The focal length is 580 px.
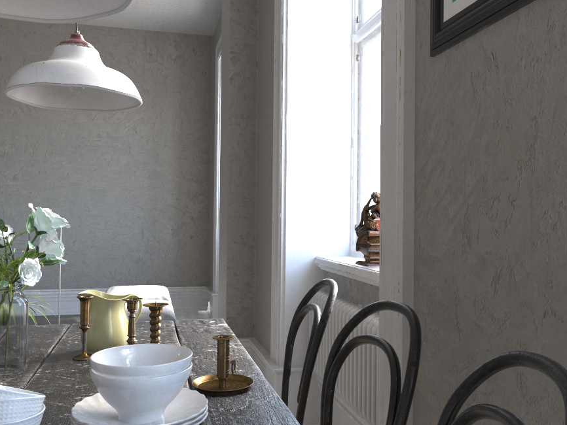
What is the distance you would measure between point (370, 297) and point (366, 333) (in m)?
0.26

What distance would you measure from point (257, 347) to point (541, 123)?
2866 mm

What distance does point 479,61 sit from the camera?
1295 mm

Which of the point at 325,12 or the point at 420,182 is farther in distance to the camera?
the point at 325,12

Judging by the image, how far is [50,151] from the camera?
6583mm

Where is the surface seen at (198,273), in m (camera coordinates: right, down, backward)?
(-1.02, 0.73, -6.94)

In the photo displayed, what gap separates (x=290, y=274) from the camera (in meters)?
3.13

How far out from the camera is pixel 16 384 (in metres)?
1.33

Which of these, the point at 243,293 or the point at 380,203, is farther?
the point at 243,293

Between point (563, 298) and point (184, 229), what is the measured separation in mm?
6121

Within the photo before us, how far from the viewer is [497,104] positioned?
1225 millimetres

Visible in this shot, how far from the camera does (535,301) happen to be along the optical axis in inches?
43.1

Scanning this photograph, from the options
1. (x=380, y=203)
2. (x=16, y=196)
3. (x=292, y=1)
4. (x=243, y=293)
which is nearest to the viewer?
(x=380, y=203)

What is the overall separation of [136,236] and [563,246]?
618cm

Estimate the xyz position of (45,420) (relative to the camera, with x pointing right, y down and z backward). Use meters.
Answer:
(-0.45, 0.39, -1.10)

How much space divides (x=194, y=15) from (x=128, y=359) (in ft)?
18.9

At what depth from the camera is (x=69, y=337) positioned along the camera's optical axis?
1.86m

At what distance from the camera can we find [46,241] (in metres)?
1.48

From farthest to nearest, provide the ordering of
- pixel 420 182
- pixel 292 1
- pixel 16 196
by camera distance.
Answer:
1. pixel 16 196
2. pixel 292 1
3. pixel 420 182

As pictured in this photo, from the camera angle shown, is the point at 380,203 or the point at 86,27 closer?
the point at 380,203

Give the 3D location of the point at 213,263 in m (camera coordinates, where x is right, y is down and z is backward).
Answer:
(-0.76, 0.56, -6.32)

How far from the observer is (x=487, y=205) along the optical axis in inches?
49.5

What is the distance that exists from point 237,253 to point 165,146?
326cm
